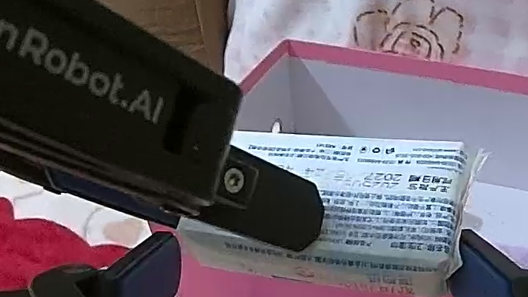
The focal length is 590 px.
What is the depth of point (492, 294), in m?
0.108
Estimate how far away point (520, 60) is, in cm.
45.0
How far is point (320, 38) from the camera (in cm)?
51.2
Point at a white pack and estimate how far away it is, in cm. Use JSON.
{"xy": [338, 208], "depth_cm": 13.3}
